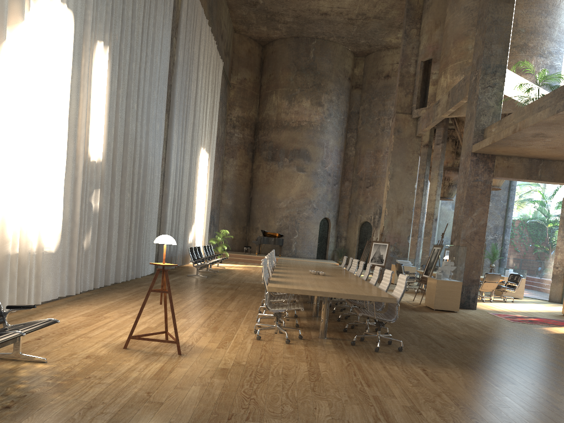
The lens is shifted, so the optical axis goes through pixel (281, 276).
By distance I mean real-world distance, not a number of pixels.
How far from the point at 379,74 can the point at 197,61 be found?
503 inches

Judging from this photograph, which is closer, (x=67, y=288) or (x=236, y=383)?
(x=236, y=383)

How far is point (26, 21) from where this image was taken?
19.9ft

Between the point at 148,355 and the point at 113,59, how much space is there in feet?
21.2

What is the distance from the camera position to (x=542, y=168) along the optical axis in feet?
38.9

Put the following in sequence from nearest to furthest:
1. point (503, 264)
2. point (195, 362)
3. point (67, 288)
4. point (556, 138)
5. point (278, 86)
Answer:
point (195, 362) → point (67, 288) → point (556, 138) → point (278, 86) → point (503, 264)

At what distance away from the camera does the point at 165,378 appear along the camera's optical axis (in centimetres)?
443

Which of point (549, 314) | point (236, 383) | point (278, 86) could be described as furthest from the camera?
point (278, 86)

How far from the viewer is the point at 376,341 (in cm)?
700

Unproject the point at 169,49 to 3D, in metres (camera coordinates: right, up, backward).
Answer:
(-2.95, 5.98, -12.74)

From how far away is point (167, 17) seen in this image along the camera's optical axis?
1214cm

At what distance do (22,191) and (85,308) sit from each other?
78.0 inches

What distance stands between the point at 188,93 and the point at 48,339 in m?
11.7

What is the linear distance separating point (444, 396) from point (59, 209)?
6.10m

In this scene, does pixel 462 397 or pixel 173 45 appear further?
pixel 173 45

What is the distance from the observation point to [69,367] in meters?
4.49

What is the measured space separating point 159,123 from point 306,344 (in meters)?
8.44

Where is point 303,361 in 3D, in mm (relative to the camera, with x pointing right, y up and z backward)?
(242, -958, -5514)

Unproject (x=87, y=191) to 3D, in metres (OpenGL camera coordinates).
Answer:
(-3.35, 1.47, -8.34)

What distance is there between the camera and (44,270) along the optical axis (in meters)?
7.16

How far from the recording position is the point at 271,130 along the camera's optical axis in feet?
83.7

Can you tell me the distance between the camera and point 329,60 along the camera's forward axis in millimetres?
24901
